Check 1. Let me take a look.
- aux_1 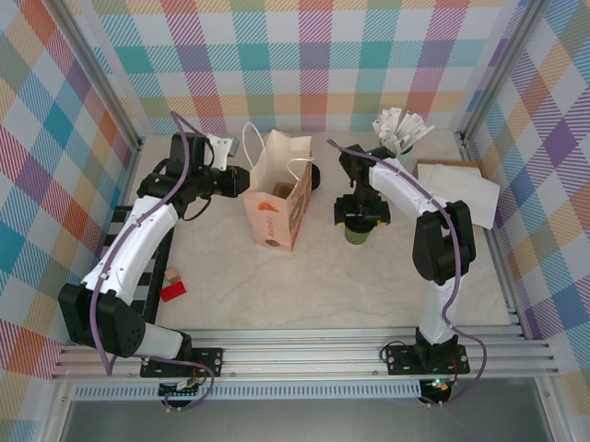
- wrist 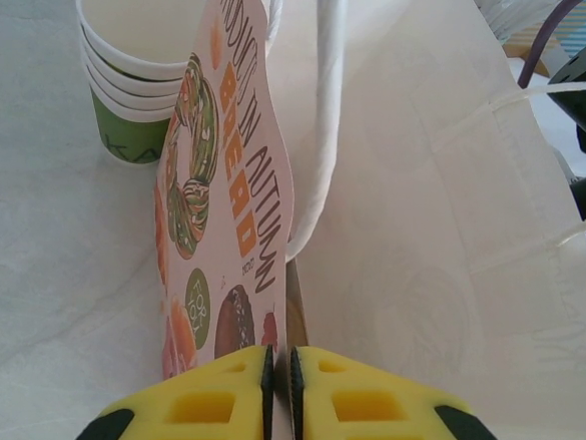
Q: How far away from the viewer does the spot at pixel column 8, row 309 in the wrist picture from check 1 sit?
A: The spot at pixel column 8, row 309 in the wrist picture from check 1 sits about 0.286 meters away.
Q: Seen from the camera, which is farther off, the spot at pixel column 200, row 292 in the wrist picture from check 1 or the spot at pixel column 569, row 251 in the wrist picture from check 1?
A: The spot at pixel column 569, row 251 in the wrist picture from check 1 sits farther back.
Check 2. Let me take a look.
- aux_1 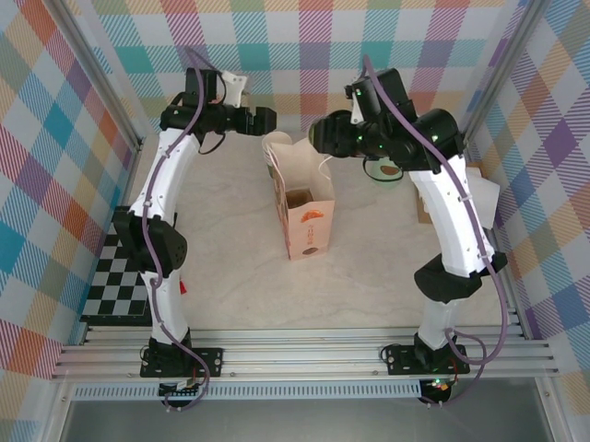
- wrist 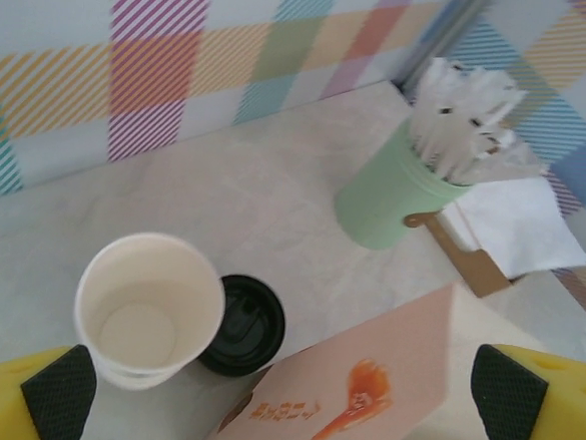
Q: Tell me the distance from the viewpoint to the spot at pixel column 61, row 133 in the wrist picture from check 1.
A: Maybe 0.349 meters.
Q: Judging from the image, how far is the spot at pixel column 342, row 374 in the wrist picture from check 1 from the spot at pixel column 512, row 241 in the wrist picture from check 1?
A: Looks like 0.185 meters.
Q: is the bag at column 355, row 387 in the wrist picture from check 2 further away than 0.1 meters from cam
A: yes
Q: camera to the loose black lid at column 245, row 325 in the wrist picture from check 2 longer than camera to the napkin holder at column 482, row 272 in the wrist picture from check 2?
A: no
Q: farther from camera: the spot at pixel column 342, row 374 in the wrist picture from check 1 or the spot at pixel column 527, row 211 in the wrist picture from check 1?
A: The spot at pixel column 527, row 211 in the wrist picture from check 1 is the farther one.
